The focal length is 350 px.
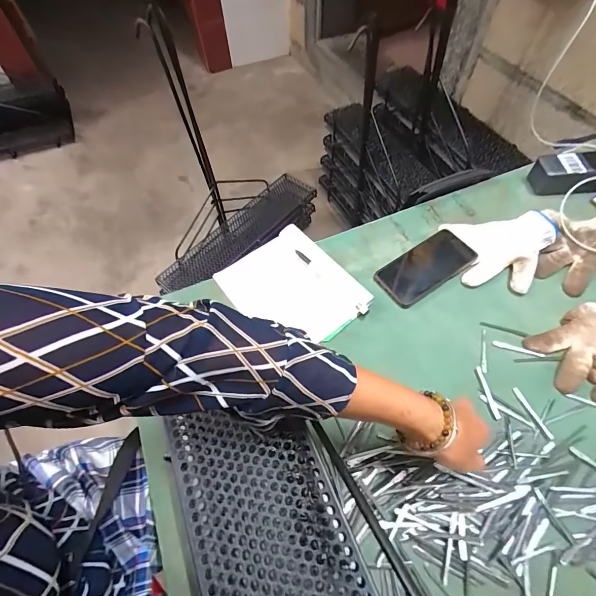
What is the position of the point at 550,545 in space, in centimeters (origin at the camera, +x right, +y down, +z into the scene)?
(26.7, 26.2, 38.0)

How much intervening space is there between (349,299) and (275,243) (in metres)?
0.160

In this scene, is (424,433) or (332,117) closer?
(424,433)

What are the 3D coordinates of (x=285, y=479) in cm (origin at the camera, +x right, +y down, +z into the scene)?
(-1.3, 18.4, 36.0)

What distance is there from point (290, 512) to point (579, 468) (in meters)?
0.346

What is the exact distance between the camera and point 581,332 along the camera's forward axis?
19.78 inches

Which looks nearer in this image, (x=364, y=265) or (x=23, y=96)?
(x=364, y=265)

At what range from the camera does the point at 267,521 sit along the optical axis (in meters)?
0.342

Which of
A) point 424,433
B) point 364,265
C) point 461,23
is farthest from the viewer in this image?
point 461,23

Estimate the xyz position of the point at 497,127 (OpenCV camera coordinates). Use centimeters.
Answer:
(62.6, -53.5, 108.2)

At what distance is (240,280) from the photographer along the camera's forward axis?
58.0 cm

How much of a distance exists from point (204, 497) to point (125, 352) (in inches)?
8.51

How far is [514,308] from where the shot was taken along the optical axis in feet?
1.743

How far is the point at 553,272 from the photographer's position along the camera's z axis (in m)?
0.560

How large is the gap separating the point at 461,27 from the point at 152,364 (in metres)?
1.313

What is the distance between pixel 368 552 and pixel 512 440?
0.218 m

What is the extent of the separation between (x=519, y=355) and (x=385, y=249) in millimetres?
249

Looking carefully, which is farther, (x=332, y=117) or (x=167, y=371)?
(x=332, y=117)

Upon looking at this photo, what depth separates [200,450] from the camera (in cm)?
37.6

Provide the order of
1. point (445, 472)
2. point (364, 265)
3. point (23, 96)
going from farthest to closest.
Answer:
point (23, 96) > point (364, 265) > point (445, 472)

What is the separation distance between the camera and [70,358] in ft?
0.616

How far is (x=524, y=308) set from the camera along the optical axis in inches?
20.89

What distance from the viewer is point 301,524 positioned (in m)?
0.340
